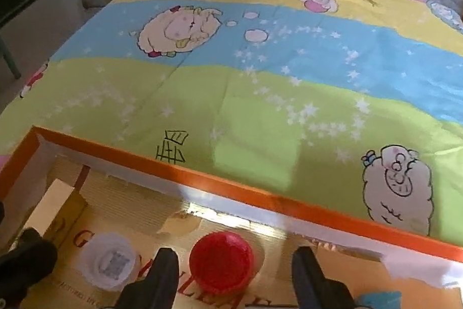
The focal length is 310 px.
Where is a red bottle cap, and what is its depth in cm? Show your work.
Pixel: (222, 259)
Endpoints: (190, 270), (253, 254)
Size in the image = sqrt((253 - 190)^2 + (270 - 254)^2) = 65 px
Real size: about 3.1 cm
Depth = focal length * real size / size in the image = 310 * 3.1 / 65 = 14.8 cm
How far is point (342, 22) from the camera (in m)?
0.286
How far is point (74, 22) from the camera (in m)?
1.407
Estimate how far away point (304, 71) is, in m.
0.237
